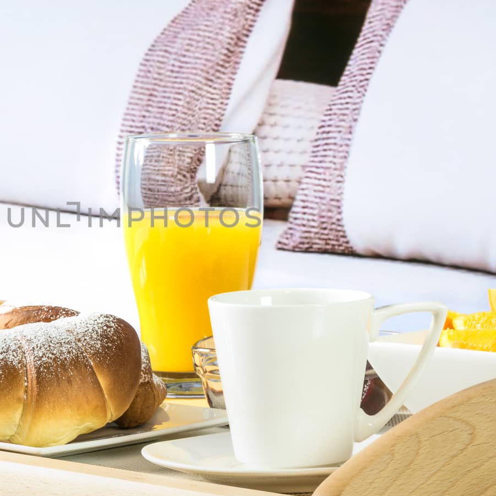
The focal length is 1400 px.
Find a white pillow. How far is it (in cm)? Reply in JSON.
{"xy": [77, 79], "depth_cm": 170.1}
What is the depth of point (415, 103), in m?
1.42
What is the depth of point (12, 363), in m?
0.74
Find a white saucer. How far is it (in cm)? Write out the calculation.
Location: (233, 470)
Opposite edges: (141, 451), (330, 475)
Apparent size = √((330 - 141)² + (475 - 451)²) = 191 px
Actual size ≈ 9.4 cm
Depth = focal length · actual size / apparent size = 1400 · 9.4 / 191 = 68.9 cm
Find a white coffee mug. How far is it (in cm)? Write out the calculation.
Location: (304, 371)
Opposite edges: (228, 414), (436, 303)
Apparent size = √((436 - 228)² + (414 - 303)²) = 236 px
Actual size ≈ 11.5 cm
Depth = focal length · actual size / apparent size = 1400 · 11.5 / 236 = 68.2 cm
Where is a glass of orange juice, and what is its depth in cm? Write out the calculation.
Location: (187, 236)
Opposite edges: (170, 395), (200, 133)
Apparent size = √((200 - 170)² + (395 - 133)²) = 264 px
Actual size ≈ 18.3 cm
Depth = focal length · actual size / apparent size = 1400 · 18.3 / 264 = 97.0 cm
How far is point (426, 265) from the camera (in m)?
1.42
